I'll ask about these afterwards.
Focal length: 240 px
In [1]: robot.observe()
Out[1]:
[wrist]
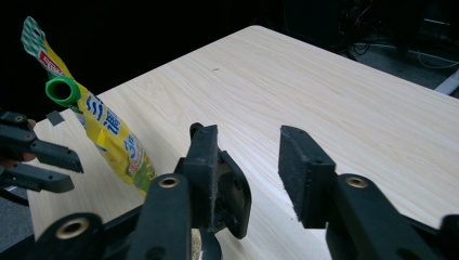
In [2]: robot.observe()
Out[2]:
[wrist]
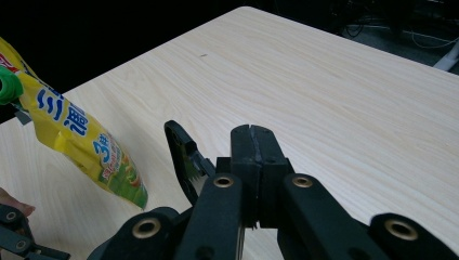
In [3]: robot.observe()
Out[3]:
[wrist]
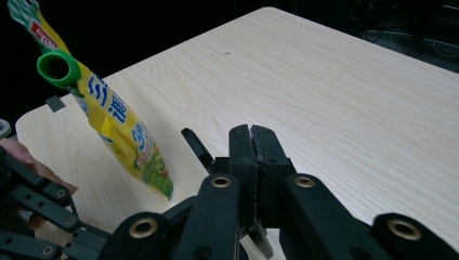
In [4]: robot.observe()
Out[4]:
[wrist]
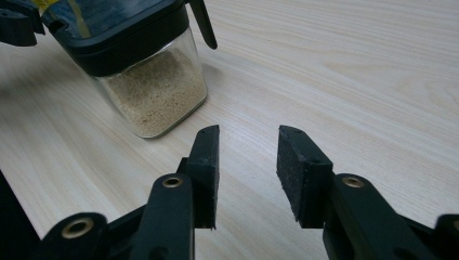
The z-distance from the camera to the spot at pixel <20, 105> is 241 mm.
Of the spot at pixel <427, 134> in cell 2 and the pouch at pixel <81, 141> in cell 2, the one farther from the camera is the spot at pixel <427, 134> in cell 2.
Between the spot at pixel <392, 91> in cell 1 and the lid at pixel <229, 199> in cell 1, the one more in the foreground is the lid at pixel <229, 199> in cell 1.
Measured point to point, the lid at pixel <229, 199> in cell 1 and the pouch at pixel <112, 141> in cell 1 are 130 mm apart.
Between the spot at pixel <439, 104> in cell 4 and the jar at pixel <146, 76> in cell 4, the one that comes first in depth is the jar at pixel <146, 76> in cell 4.
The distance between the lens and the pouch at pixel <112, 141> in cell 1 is 220 mm.
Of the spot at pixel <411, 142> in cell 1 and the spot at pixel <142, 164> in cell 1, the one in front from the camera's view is the spot at pixel <142, 164> in cell 1.
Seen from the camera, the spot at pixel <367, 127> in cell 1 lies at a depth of 358 mm.
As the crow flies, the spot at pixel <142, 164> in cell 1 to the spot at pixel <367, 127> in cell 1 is 326 mm.
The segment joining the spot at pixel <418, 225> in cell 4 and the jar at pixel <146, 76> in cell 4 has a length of 146 mm.
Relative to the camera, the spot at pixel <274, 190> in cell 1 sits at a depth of 301 mm.
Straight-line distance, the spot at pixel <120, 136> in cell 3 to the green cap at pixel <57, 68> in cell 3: 68 mm.
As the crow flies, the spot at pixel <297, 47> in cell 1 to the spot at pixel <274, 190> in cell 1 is 377 mm.
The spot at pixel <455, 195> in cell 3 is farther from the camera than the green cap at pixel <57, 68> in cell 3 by 109 mm.
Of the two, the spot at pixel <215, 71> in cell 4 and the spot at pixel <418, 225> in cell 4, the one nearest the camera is the spot at pixel <418, 225> in cell 4.
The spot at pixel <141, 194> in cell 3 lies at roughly 284 mm from the camera.
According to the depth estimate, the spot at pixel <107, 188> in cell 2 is 224 mm from the camera.
